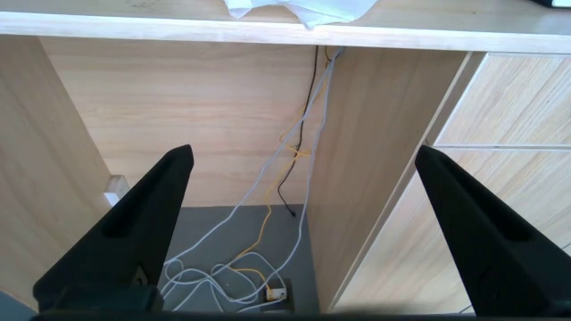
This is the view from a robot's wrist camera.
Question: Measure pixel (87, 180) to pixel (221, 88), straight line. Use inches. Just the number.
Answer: 19.4

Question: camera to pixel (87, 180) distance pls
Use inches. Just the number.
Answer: 35.0

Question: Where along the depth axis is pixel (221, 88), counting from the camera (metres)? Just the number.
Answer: 0.813

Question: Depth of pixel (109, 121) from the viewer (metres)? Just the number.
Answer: 0.873

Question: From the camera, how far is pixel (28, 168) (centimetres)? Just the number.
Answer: 67.0

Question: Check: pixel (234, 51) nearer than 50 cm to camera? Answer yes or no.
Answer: No.

